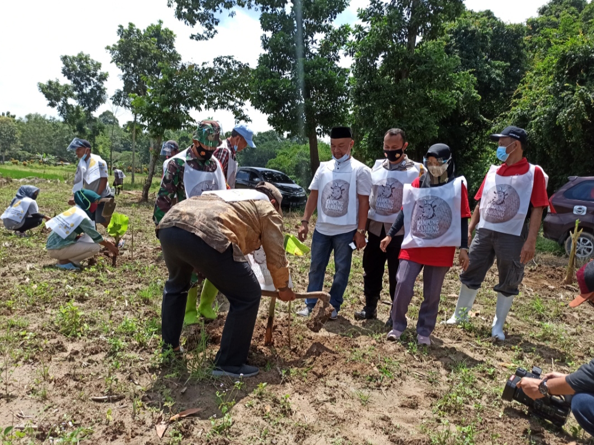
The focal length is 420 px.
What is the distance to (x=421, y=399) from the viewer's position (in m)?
2.85

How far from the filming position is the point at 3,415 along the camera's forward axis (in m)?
2.40

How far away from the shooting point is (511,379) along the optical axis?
2743 mm

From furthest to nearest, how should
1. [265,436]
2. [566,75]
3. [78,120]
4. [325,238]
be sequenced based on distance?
[78,120], [566,75], [325,238], [265,436]

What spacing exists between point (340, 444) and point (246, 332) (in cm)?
89

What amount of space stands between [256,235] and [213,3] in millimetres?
15533

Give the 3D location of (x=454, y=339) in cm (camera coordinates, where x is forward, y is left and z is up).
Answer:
(391, -146, -108)

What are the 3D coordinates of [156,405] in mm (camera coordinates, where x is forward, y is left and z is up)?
(2591, 863, -1126)

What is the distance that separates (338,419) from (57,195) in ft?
48.7

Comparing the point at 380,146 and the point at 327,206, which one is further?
the point at 380,146

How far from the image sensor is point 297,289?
210 inches

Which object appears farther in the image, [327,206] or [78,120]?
[78,120]

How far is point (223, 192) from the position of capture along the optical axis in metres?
2.77

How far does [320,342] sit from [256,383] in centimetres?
84

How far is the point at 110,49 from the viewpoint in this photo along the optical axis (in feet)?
56.3

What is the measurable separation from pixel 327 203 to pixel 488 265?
5.42 feet

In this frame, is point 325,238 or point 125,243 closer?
point 325,238

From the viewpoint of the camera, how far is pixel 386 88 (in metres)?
11.1

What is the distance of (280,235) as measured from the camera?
274 cm

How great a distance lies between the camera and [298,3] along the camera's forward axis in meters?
13.5

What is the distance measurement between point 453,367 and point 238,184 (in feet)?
36.9

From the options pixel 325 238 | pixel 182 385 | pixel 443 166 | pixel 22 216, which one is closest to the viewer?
pixel 182 385

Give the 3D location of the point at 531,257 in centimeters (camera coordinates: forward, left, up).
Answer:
(371, -206, -31)
